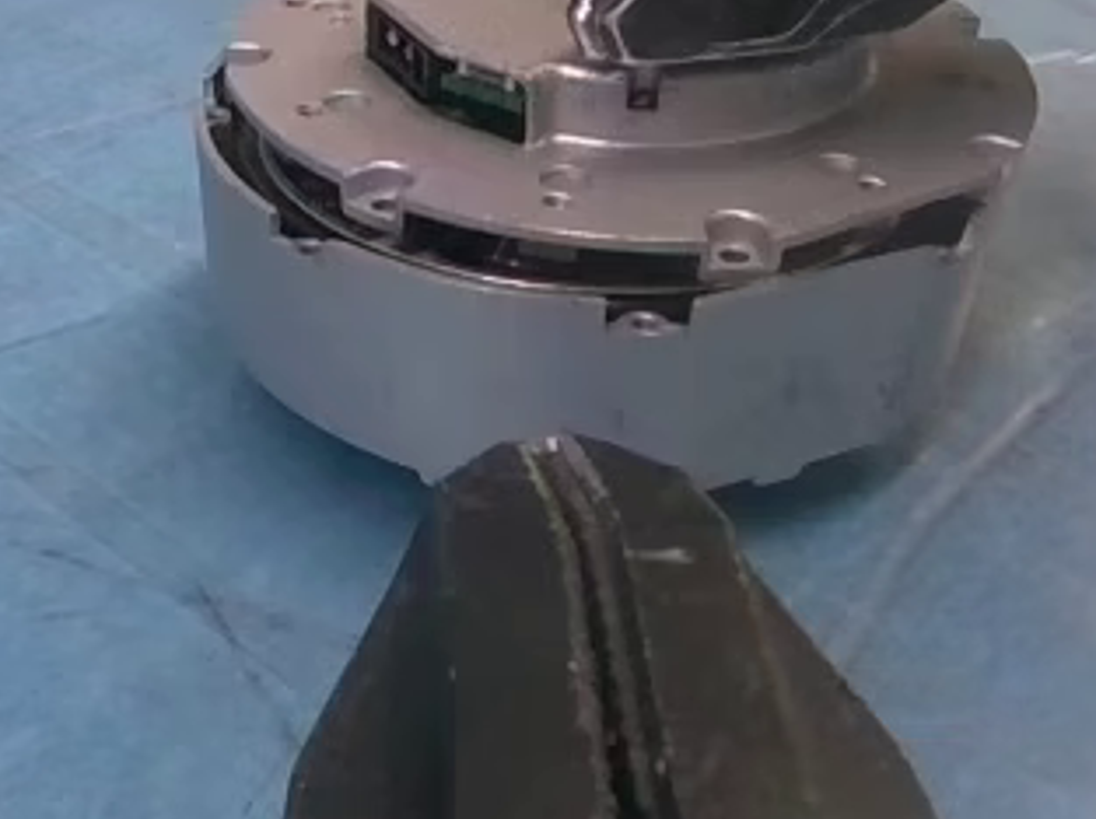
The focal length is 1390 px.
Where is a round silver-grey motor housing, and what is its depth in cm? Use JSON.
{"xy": [481, 236], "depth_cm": 13.1}
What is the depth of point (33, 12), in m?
0.276
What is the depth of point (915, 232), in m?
0.138
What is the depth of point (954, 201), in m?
0.138
